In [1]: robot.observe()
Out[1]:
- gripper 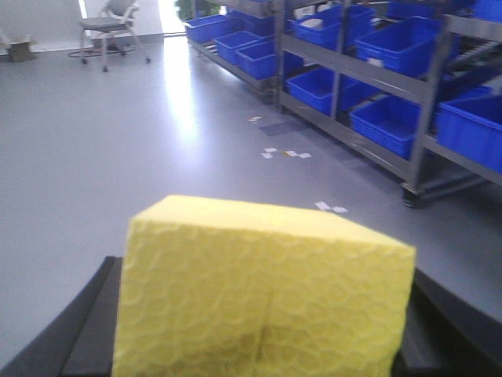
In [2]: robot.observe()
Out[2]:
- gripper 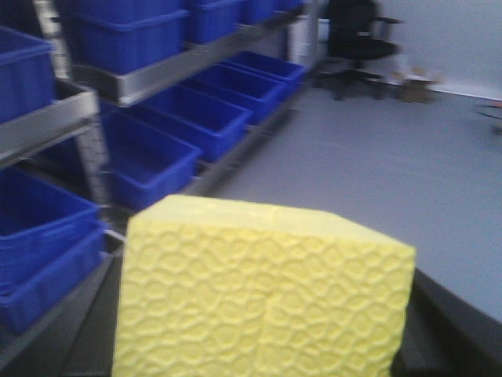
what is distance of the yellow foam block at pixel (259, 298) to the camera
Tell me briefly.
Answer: Close to 0.08 m.
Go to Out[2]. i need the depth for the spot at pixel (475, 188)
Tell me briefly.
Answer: It's roughly 2.07 m from the lens.
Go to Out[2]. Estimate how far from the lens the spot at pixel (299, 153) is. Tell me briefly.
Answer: That's 2.48 m.
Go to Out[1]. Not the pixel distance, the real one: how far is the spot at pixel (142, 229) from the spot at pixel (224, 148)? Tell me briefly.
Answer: Estimated: 2.40 m.
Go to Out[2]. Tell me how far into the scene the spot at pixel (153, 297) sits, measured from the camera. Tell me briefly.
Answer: The camera is 0.08 m from the spot at pixel (153, 297).
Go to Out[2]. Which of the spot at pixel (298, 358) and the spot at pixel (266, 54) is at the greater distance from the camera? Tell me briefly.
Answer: Probably the spot at pixel (266, 54).
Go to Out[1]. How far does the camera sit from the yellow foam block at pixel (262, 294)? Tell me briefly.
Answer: 0.08 m from the camera.
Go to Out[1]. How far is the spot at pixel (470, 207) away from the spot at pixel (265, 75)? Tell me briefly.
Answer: Somewhere around 1.67 m.
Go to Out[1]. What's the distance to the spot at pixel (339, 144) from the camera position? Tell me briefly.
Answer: About 2.48 m from the camera.
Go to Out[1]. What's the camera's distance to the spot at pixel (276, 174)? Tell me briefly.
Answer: The depth is 2.18 m.
